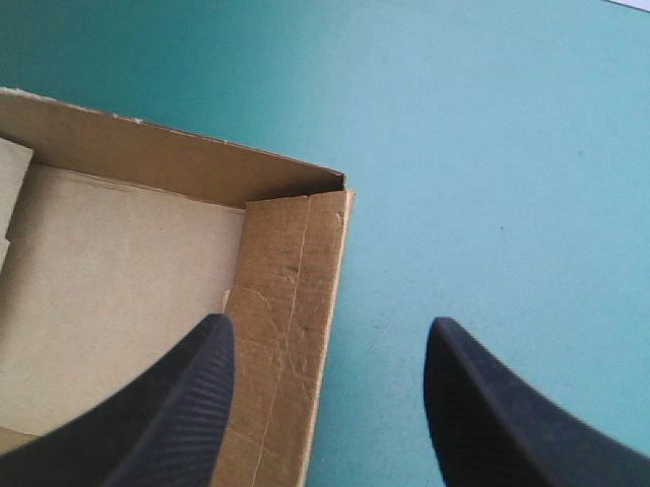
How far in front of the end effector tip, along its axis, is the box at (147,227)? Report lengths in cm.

Around 20.4 cm

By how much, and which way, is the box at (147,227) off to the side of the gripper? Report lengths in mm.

118 mm left

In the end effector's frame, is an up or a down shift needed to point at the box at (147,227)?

Down

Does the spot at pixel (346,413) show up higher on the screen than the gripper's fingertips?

No

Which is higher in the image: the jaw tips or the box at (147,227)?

The box at (147,227)

